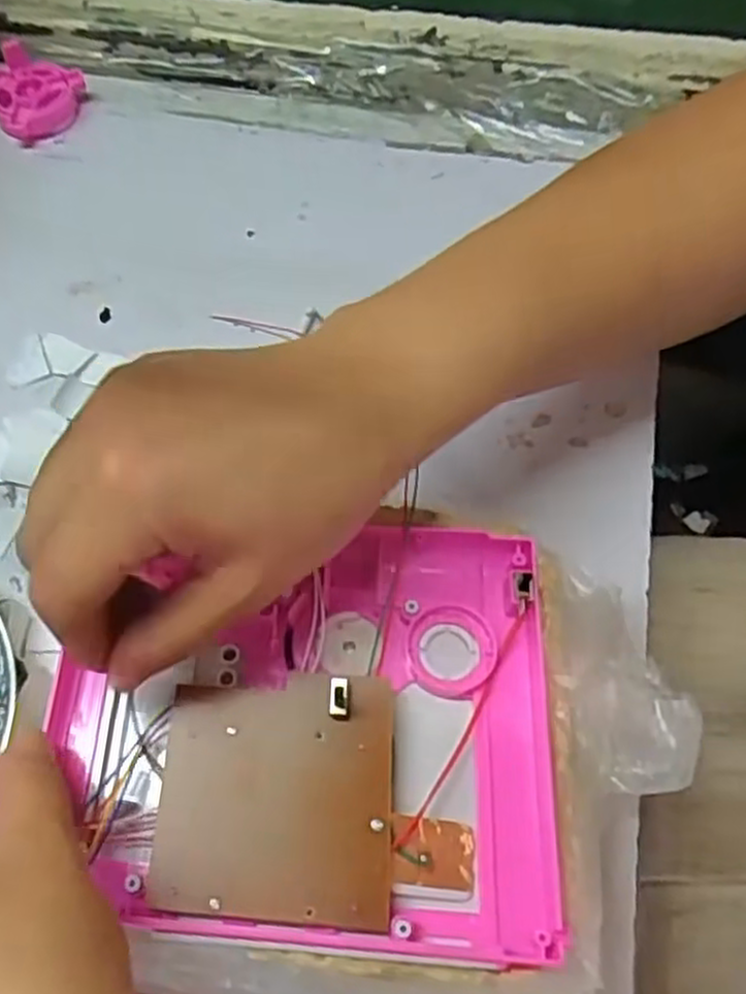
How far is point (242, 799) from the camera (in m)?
0.25
